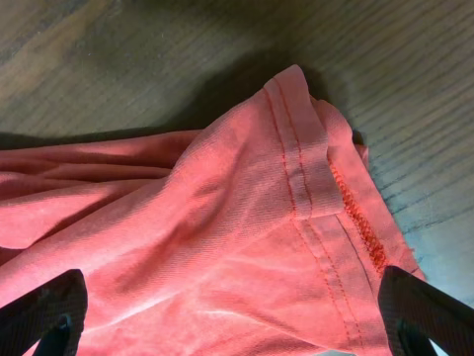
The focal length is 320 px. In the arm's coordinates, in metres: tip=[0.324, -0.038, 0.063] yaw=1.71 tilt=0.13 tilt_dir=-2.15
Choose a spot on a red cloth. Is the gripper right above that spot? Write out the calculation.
Red cloth: pixel (220, 223)
Going straight down, the gripper lands at: (239, 231)
Offset right in the image ≈ -0.008 m
Offset up in the image ≈ 0.001 m
Image right, in the arm's axes = (cos(yaw), sin(yaw)) = (cos(1.71), sin(1.71)) = (-0.139, 0.990)
Image up, in the arm's axes = (-sin(yaw), cos(yaw)) = (-0.990, -0.139)
Move = offset right × image right + offset up × image up = -0.008 × (-0.139, 0.990) + 0.001 × (-0.990, -0.139) = (0.000, -0.008) m
Goal = tip + move = (0.324, -0.038) + (0.000, -0.008) = (0.324, -0.046) m
Length of the move = √(0.000² + (-0.008)²) = 0.008 m
Lined up (within 0.02 m)? 0.008 < 0.02, so yes
